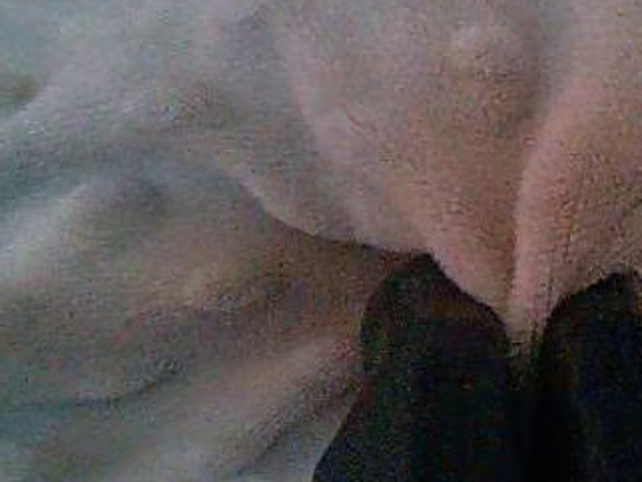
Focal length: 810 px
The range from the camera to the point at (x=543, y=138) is 7.9cm.
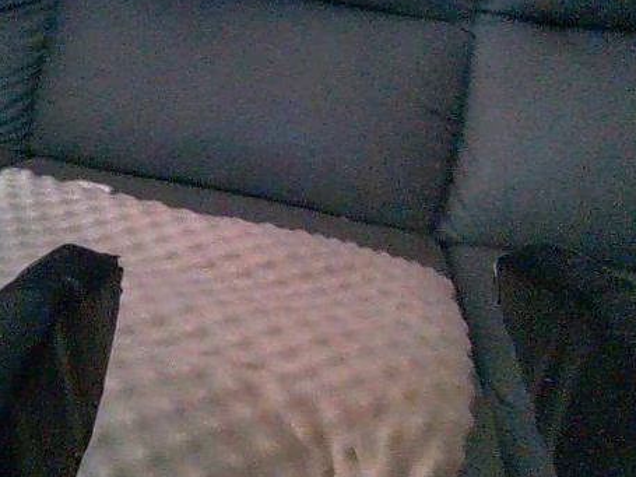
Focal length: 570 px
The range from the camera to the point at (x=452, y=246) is 66.1cm.
